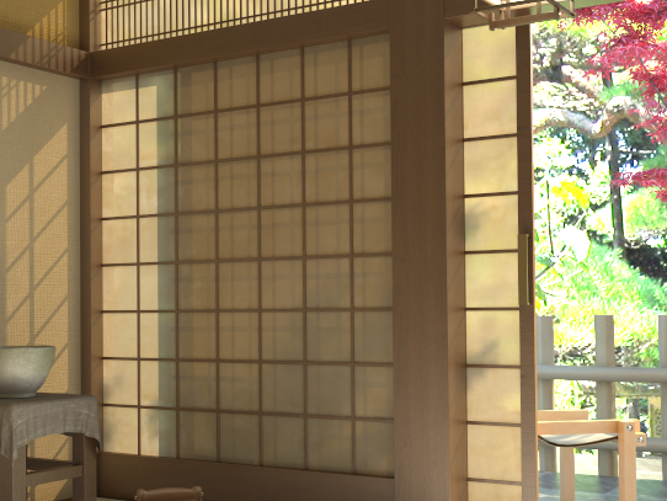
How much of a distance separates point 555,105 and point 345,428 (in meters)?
6.40

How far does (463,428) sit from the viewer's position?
481cm

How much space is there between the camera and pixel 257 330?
17.4 feet

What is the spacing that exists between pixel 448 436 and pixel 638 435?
1.14 m

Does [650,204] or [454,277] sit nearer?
[454,277]

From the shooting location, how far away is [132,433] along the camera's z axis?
5661mm

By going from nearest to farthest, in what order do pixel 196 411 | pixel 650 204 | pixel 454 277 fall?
pixel 454 277 < pixel 196 411 < pixel 650 204

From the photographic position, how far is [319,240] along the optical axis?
514 cm

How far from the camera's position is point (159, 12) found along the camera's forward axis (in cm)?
568

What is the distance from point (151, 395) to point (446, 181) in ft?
6.46

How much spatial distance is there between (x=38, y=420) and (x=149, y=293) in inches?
48.6

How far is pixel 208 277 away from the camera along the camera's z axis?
17.9 ft

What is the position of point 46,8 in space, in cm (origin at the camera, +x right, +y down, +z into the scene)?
(-149, -126, 562)

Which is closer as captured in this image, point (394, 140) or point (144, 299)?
point (394, 140)

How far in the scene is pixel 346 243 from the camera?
507 cm

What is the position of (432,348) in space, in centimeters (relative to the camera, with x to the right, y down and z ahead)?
(42, 42, 474)

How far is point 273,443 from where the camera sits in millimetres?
5222

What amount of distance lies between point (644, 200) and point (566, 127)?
99cm

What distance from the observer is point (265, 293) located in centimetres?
528

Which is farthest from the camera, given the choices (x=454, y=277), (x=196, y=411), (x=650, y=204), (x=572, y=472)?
(x=650, y=204)

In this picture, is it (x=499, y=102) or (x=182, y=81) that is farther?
(x=182, y=81)

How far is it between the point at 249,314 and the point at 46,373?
1.06 metres

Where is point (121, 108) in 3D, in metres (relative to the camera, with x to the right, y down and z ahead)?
(-1.13, -0.76, 5.79)
